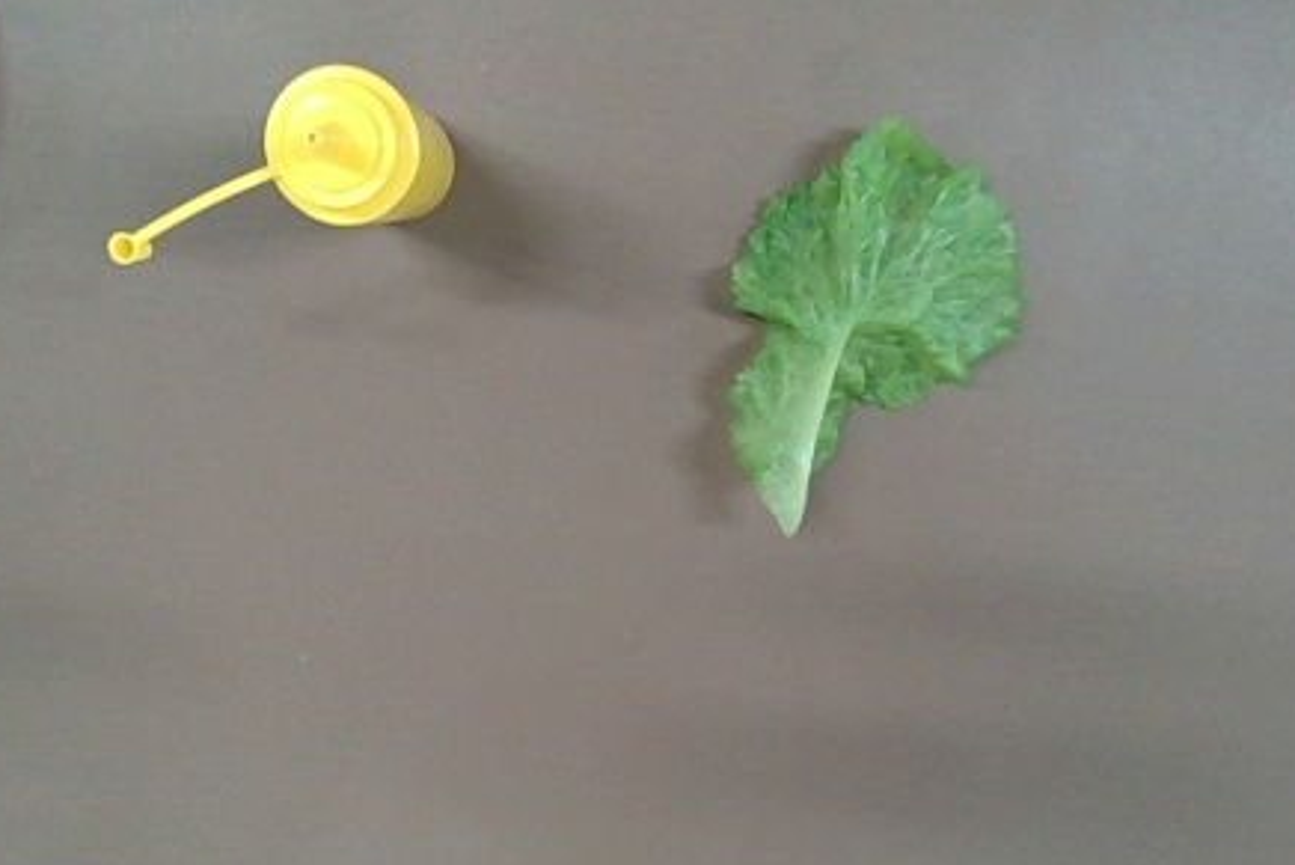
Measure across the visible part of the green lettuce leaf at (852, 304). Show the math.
Physical size ~ 14.0 cm
Edge pixels: (735, 407), (984, 191)
Apparent size = sqrt((984 - 735)**2 + (407 - 191)**2) = 330 px
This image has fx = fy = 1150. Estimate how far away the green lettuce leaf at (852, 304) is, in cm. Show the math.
Distance from the camera = focal length * physical size / apparent size = 1150 * 14.0 / 330 = 48.8 cm
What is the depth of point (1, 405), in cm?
51.5
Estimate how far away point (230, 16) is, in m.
0.47
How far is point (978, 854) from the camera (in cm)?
57.8
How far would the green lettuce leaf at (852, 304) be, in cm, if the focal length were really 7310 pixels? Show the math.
Distance from the camera = focal length * physical size / apparent size = 7310 * 14.0 / 330 = 310.1 cm
